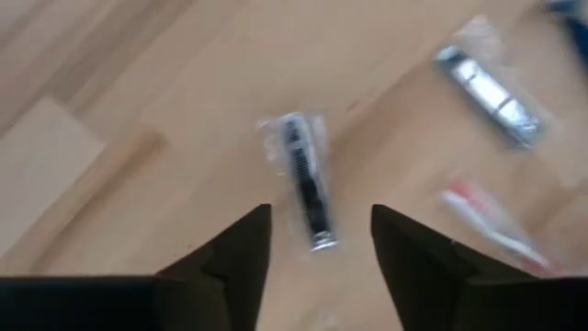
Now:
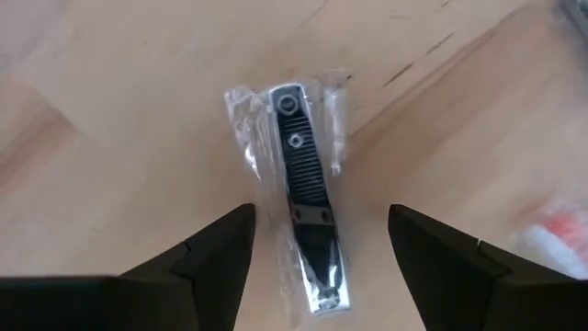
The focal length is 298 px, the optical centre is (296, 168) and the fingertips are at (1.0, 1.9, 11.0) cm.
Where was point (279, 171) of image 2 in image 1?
[289, 164]
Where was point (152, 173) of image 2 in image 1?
[213, 171]
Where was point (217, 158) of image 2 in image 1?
[251, 159]
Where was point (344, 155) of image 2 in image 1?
[327, 153]
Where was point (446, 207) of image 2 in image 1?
[389, 184]
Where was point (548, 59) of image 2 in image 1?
[434, 96]
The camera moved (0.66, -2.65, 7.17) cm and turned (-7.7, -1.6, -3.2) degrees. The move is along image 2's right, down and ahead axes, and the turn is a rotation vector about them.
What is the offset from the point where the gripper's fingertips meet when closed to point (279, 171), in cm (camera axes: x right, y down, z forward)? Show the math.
Same point in image 1: (289, 164)
Lens distortion: small
With the camera's turn undone = (289, 164) rotated by (7.7, 1.6, 3.2) degrees = (299, 123)
Shift in y = 123 - 171 = -48 px
Pixels from centre = 123 - 168 = -45 px
Depth = (focal length · move down - pixels from centre · move ahead) / shift = (298 · (-2.65) - (-45) · 7.17) / (-48) = (-789.7 - (-322.65)) / (-48) = -467.05 / (-48) = 9.7 cm
Right of the camera = (x - centre x) · depth / focal length = (279 - 296) · 9.7 / 298 = -0.6 cm
Down from the camera = (y - centre y) · depth / focal length = (171 - 168) · 9.7 / 298 = 0.1 cm
From the fingertips = (right, down, depth) - fingertips = (-0.6, 0.1, 9.7) - (1.0, 1.9, 11.0) = (-1.6, -1.8, -1.3) cm
Is that point where the fingertips would close? no
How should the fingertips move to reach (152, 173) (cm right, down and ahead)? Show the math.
Same point in image 1: (213, 171)
Lens distortion: small
With the camera's turn undone = (213, 171) rotated by (7.7, 1.6, 3.2) degrees = (222, 126)
Shift in x = 222 - 152 = 70 px
Pixels from centre = 222 - 296 = -74 px
Depth = (focal length · move right - pixels from centre · move ahead) / shift = (298 · 0.66 - (-74) · 7.17) / 70 = (196.68 - (-530.58)) / 70 = 727.26 / 70 = 10.4 cm
Right of the camera = (x - centre x) · depth / focal length = (152 - 296) · 10.4 / 298 = -5.0 cm
Down from the camera = (y - centre y) · depth / focal length = (173 - 168) · 10.4 / 298 = 0.2 cm
From the fingertips = (right, down, depth) - fingertips = (-5.0, 0.2, 10.4) - (1.0, 1.9, 11.0) = (-6.0, -1.7, -0.6) cm
Is that point where the fingertips would close? no
